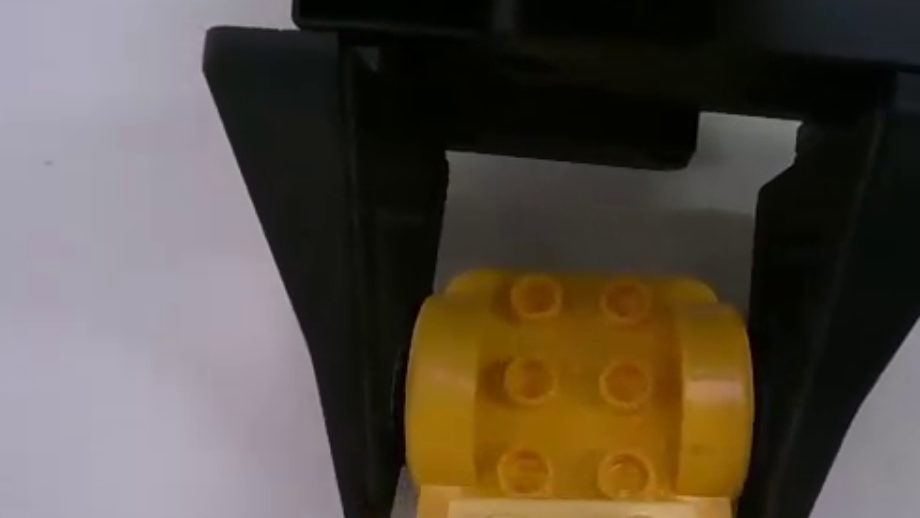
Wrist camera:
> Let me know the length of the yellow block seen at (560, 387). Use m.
Somewhere around 0.047m.
